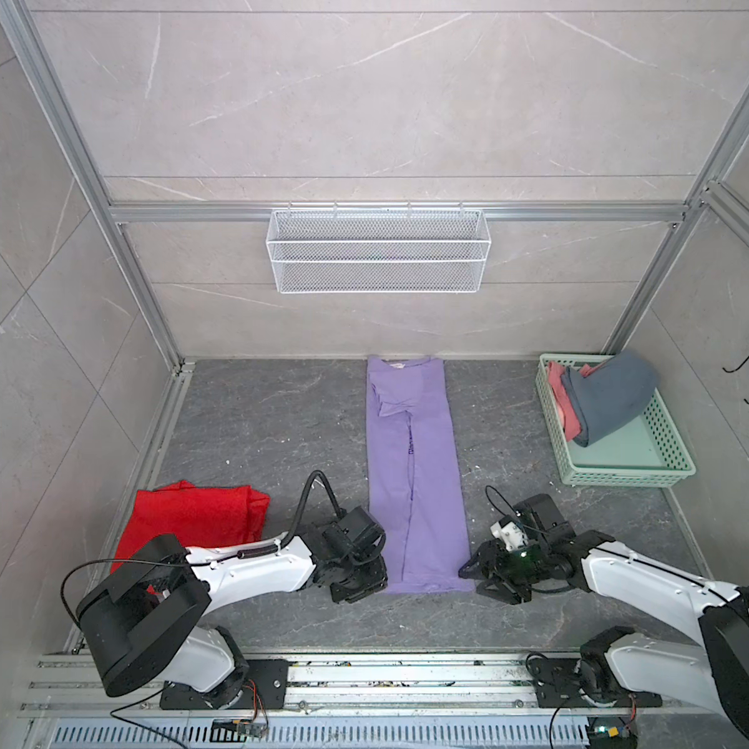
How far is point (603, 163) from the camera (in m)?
0.87
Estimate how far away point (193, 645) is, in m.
0.54
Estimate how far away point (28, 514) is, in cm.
75.7
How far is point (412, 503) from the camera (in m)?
0.95
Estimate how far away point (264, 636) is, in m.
0.80
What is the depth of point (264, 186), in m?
0.90
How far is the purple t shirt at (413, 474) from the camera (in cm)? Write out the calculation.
Real span ≈ 19.7 cm
Edge pixels: (369, 479), (457, 469)
Span in pixels = √((457 - 369)² + (479 - 469)²) = 89 px
Focal length ≈ 450 px
Distance from the camera = focal length · real span / span in pixels = 450 · 19.7 / 89 = 99.6 cm
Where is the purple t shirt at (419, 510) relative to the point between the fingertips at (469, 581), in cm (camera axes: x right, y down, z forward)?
-8.3, -10.8, 9.7
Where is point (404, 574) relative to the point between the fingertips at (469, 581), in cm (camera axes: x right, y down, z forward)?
-12.0, -0.8, 1.3
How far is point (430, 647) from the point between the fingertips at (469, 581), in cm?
13.3
